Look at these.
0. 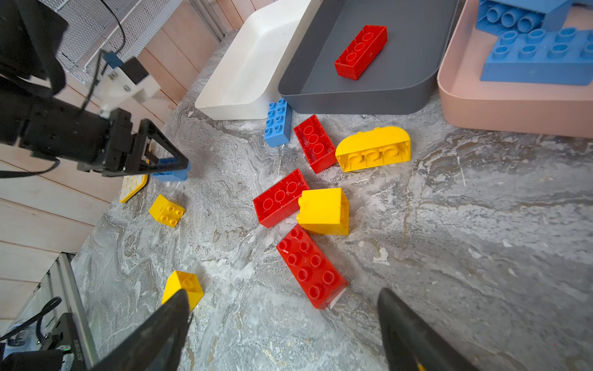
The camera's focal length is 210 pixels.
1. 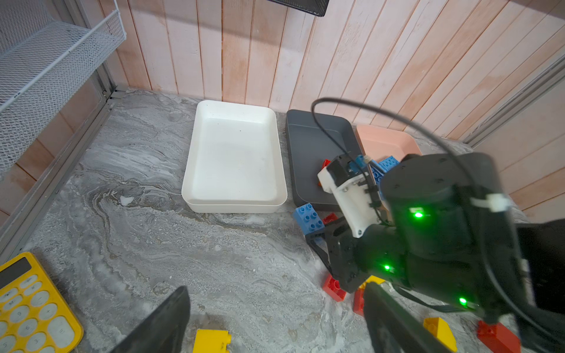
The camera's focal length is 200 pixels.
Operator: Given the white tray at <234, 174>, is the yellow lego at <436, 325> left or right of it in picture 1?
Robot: right
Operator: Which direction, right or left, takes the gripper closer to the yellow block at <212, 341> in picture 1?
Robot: left
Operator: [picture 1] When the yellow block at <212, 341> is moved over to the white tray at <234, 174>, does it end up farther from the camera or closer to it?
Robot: farther
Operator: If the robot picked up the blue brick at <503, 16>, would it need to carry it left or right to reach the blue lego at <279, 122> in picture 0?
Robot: left
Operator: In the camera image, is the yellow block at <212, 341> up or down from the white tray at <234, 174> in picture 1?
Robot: down
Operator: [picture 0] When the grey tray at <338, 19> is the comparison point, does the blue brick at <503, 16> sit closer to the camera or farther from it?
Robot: closer
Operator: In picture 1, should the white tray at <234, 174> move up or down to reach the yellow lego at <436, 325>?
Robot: down
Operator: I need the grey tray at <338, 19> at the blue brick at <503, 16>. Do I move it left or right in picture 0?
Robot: right
